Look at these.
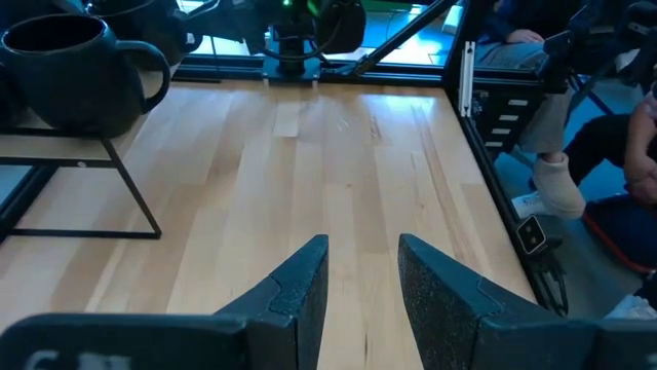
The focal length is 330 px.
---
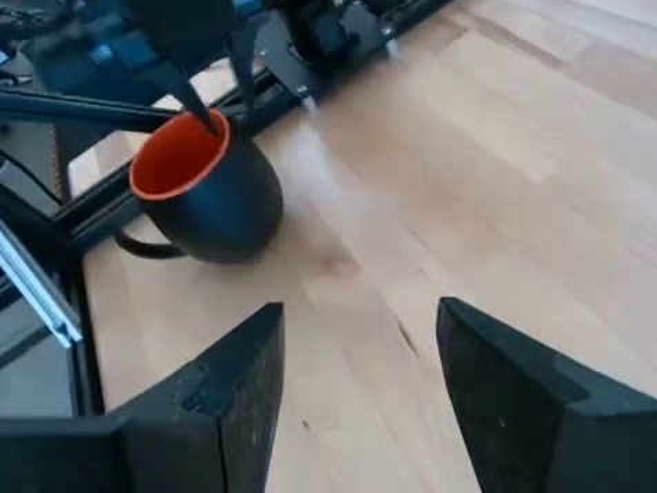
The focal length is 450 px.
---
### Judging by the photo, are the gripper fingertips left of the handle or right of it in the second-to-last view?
right

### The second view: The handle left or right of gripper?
left

